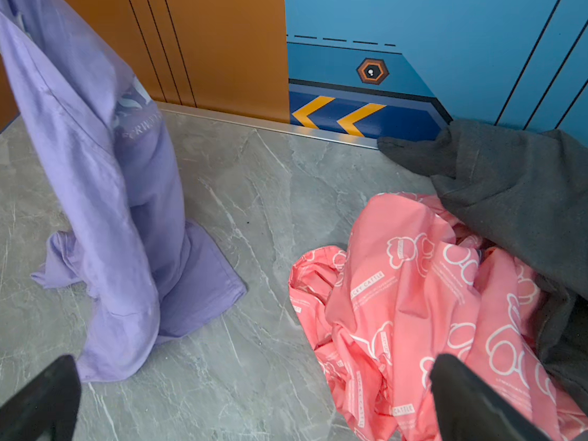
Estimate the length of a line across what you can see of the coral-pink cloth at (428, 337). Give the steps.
Actual span ≈ 22.8 cm
Endpoints: (327, 382), (539, 290)
Apparent span = √((539 - 327)² + (382 - 290)²) = 231 px
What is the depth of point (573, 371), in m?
0.295
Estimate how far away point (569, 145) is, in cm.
37.8
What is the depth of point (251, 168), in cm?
59.4
